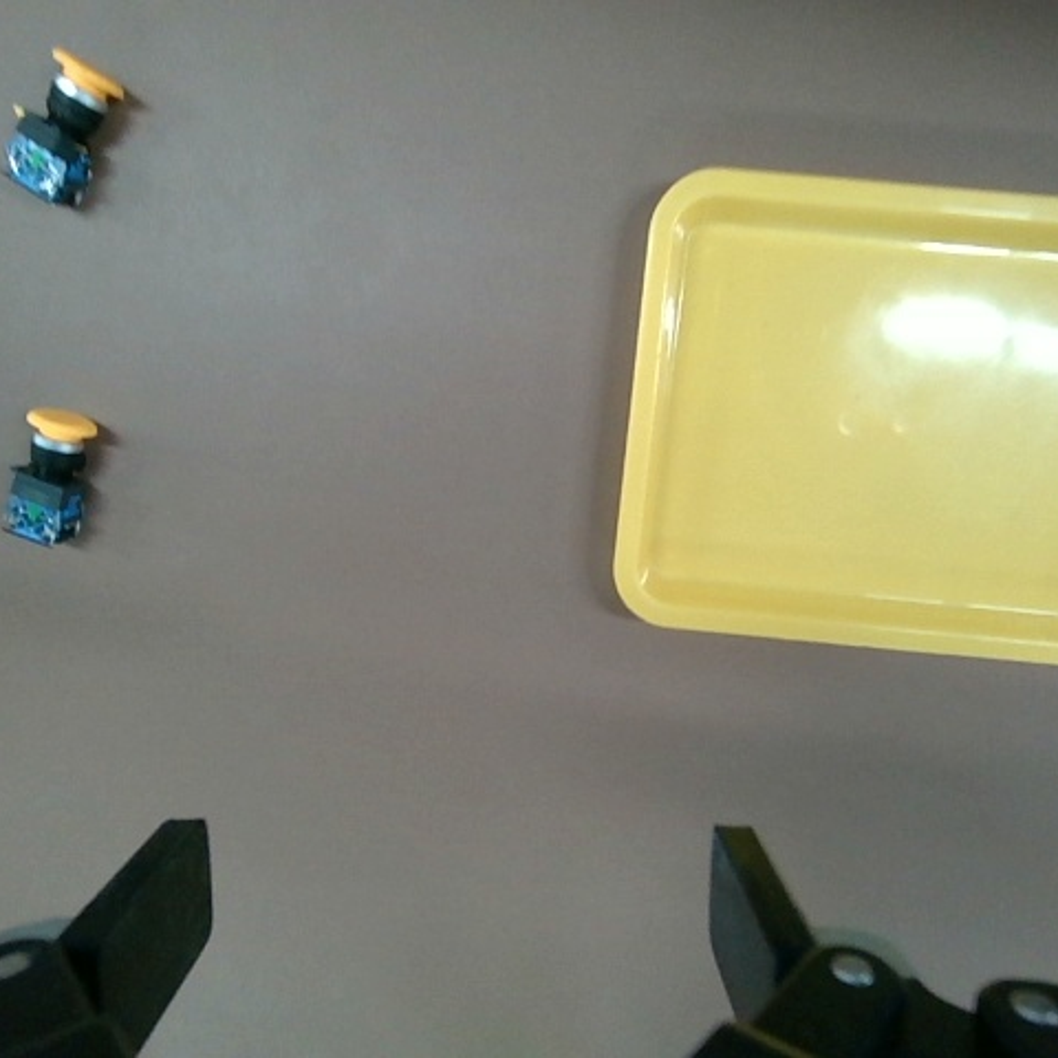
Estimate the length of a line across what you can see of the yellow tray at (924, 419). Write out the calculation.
Real size ≈ 26.7 cm
Edges: (903, 647), (946, 188)
Size in pixels = √((946 − 903)² + (647 − 188)²) = 461 px
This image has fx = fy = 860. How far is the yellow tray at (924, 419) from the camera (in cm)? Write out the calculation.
Depth = focal length × real size / size in pixels = 860 × 26.7 / 461 = 49.8 cm
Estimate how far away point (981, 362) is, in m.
0.510
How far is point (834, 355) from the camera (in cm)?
51.3
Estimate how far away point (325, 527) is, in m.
0.549
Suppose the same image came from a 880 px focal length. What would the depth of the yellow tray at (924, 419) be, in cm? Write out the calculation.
Depth = focal length × real size / size in pixels = 880 × 26.7 / 461 = 51.0 cm
